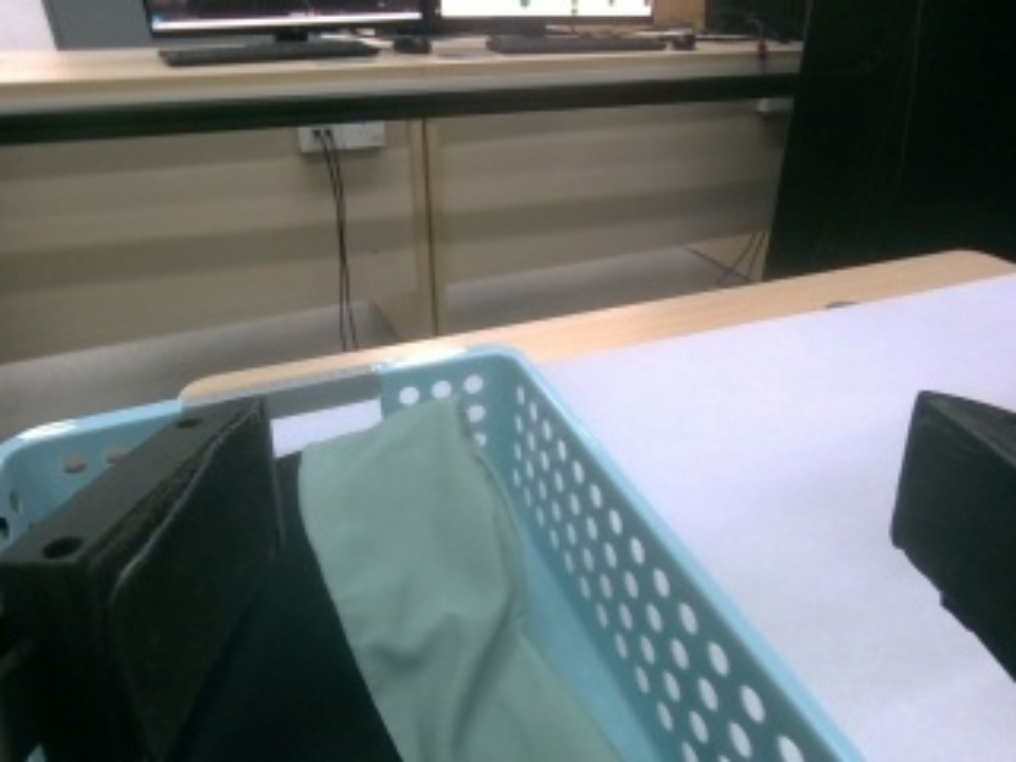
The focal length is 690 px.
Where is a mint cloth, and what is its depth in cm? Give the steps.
Location: (411, 531)
Edge pixels: (354, 648), (523, 574)
Span in pixels = sqrt((523 - 354)^2 + (648 - 574)^2) = 184 px
Real span ≈ 5.9 cm
Depth = focal length * real span / span in pixels = 690 * 5.9 / 184 = 22.1 cm
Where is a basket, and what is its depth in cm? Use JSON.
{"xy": [649, 642], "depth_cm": 22.8}
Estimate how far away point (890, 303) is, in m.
0.579
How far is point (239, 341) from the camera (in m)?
1.709
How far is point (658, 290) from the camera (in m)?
2.104
